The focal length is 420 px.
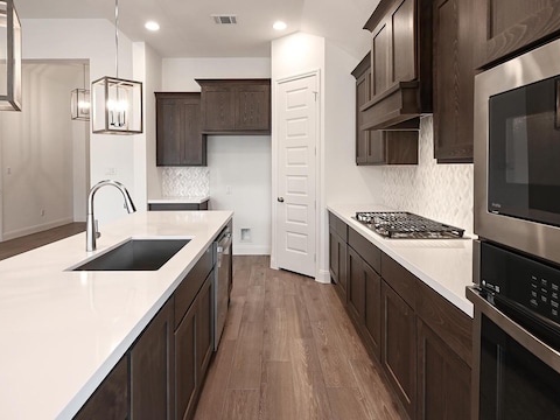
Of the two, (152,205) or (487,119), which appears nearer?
(487,119)

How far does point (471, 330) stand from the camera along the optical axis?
127 centimetres

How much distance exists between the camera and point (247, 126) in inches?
239

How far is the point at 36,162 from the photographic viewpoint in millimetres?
8414

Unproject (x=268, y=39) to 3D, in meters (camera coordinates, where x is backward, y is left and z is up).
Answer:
(-5.76, 0.16, 2.37)

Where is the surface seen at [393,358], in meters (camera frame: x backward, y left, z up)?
(-2.23, -0.61, -0.79)

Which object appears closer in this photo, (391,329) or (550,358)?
(550,358)

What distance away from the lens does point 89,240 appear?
2077 mm

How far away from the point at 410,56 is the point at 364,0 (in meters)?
1.41

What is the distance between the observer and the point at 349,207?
472 cm

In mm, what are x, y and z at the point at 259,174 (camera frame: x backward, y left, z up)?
(-6694, 333, 574)

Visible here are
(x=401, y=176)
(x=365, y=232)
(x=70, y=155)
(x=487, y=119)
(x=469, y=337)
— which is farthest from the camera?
(x=70, y=155)

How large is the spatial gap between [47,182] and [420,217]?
8.16m

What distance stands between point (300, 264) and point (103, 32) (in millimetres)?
4416

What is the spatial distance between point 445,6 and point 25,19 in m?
6.15

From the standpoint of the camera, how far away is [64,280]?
1.49 meters

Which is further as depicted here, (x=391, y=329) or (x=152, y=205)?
(x=152, y=205)

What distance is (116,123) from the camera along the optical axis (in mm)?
2910

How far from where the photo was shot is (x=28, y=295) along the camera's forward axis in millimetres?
1304

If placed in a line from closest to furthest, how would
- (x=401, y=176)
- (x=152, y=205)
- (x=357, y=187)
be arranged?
1. (x=401, y=176)
2. (x=357, y=187)
3. (x=152, y=205)

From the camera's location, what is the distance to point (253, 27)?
5335 mm

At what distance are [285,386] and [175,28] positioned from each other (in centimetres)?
466

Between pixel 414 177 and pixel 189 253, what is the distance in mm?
2378
